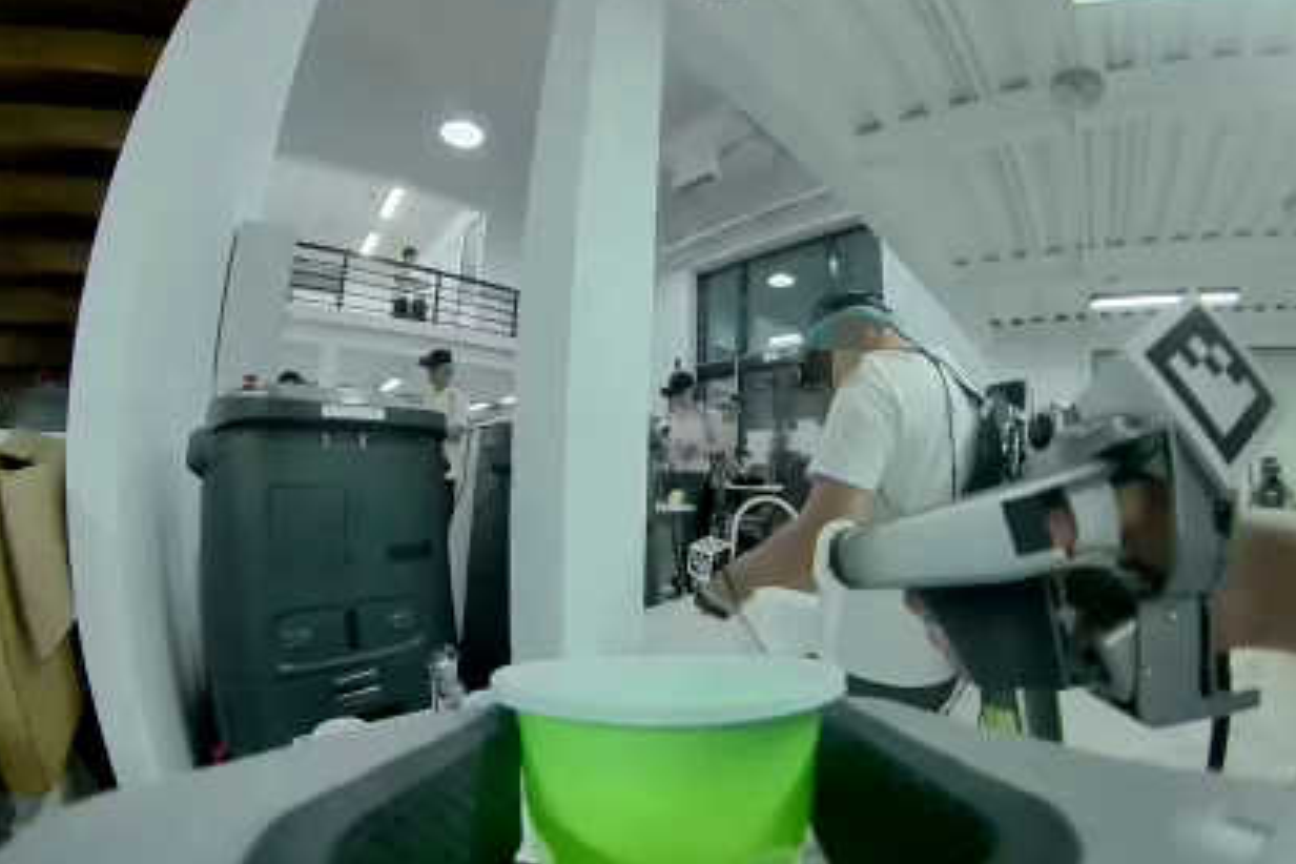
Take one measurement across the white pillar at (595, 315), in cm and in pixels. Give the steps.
Actual size ≈ 27.4 cm
Edge pixels: (522, 313), (651, 318)
Size in the image = √((651 - 522)² + (318 - 313)²) = 129 px
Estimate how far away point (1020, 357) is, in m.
3.83
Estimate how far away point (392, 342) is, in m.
4.44
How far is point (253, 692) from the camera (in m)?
0.72
